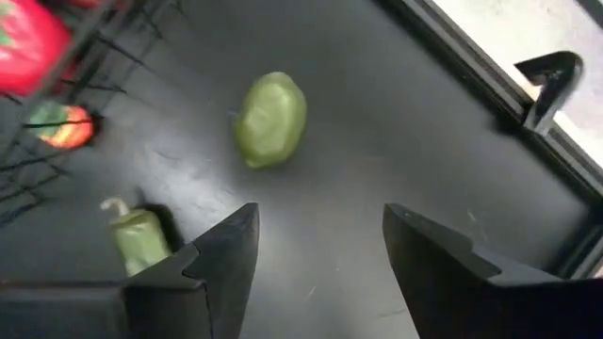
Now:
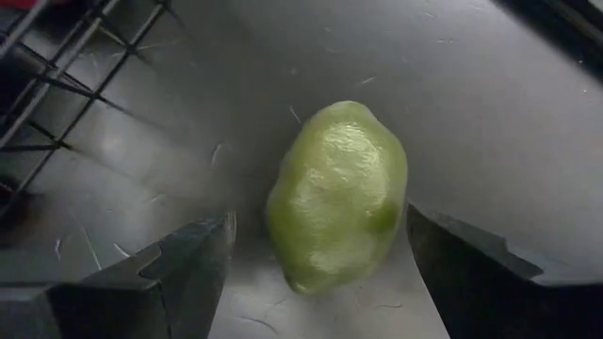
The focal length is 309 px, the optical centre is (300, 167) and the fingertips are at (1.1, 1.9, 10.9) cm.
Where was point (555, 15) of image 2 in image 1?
[432, 32]
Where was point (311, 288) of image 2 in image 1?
[254, 163]
